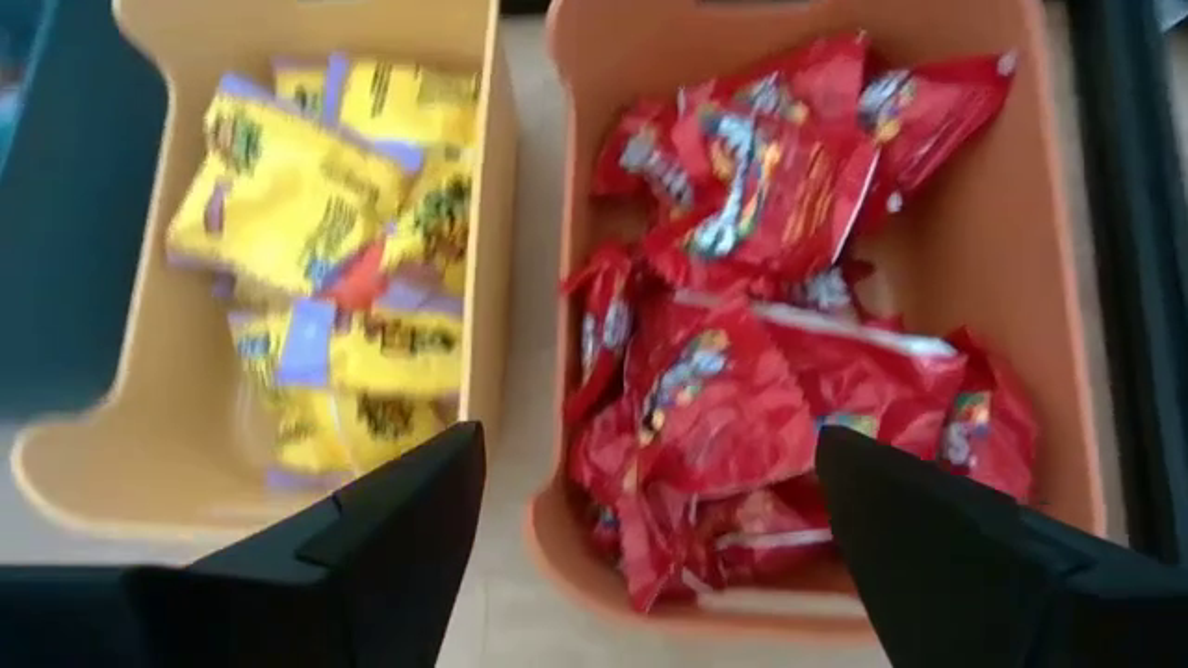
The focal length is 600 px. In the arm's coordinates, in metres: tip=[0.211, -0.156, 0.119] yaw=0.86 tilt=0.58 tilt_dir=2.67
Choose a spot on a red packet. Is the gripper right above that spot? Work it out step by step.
Red packet: at (992, 433)
Where the gripper would land: (671, 445)
Gap right in the picture: about 0.082 m
Gap up in the picture: about 0.003 m
Picture right, in the arm's axes = (cos(yaw), sin(yaw)) = (cos(0.86), sin(0.86)) = (0.652, 0.758)
Picture up, in the arm's axes = (-sin(yaw), cos(yaw)) = (-0.758, 0.652)
Move = gap right * picture right + gap up * picture up = 0.082 * (0.652, 0.758) + 0.003 * (-0.758, 0.652) = (0.051, 0.064) m
New position = tip + move = (0.211, -0.156) + (0.051, 0.064) = (0.262, -0.092) m
Distance to move = sqrt(0.051^2 + 0.064^2) = 0.082 m
Lined up (within 0.02 m)? 0.082 >= 0.02, so no
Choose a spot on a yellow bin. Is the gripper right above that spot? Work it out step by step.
Yellow bin: at (134, 470)
Where the gripper would land: (671, 445)
Gap right in the picture: about -0.182 m
Gap up in the picture: about -0.009 m
Picture right, in the arm's axes = (cos(yaw), sin(yaw)) = (cos(0.86), sin(0.86)) = (0.652, 0.758)
Picture up, in the arm's axes = (-sin(yaw), cos(yaw)) = (-0.758, 0.652)
Move = gap right * picture right + gap up * picture up = -0.182 * (0.652, 0.758) + (-0.009) * (-0.758, 0.652) = (-0.112, -0.144) m
New position = tip + move = (0.211, -0.156) + (-0.112, -0.144) = (0.099, -0.300) m
Distance to move = sqrt((-0.112)^2 + (-0.144)^2) = 0.182 m
Lined up (within 0.02 m)? 0.182 >= 0.02, so no
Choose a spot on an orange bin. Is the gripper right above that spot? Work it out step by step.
Orange bin: at (971, 253)
Where the gripper would land: (671, 445)
Gap right in the picture: about 0.095 m
Gap up in the picture: about 0.061 m
Picture right, in the arm's axes = (cos(yaw), sin(yaw)) = (cos(0.86), sin(0.86)) = (0.652, 0.758)
Picture up, in the arm's axes = (-sin(yaw), cos(yaw)) = (-0.758, 0.652)
Move = gap right * picture right + gap up * picture up = 0.095 * (0.652, 0.758) + 0.061 * (-0.758, 0.652) = (0.016, 0.112) m
New position = tip + move = (0.211, -0.156) + (0.016, 0.112) = (0.227, -0.044) m
Distance to move = sqrt(0.016^2 + 0.112^2) = 0.113 m
Lined up (within 0.02 m)? 0.113 >= 0.02, so no
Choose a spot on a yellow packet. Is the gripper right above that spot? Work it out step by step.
Yellow packet: at (294, 195)
Where the gripper would land: (671, 445)
Gap right in the picture: about -0.139 m
Gap up in the picture: about 0.091 m
Picture right, in the arm's axes = (cos(yaw), sin(yaw)) = (cos(0.86), sin(0.86)) = (0.652, 0.758)
Picture up, in the arm's axes = (-sin(yaw), cos(yaw)) = (-0.758, 0.652)
Move = gap right * picture right + gap up * picture up = -0.139 * (0.652, 0.758) + 0.091 * (-0.758, 0.652) = (-0.160, -0.046) m
New position = tip + move = (0.211, -0.156) + (-0.160, -0.046) = (0.051, -0.202) m
Distance to move = sqrt((-0.160)^2 + (-0.046)^2) = 0.166 m
Lined up (within 0.02 m)? 0.166 >= 0.02, so no
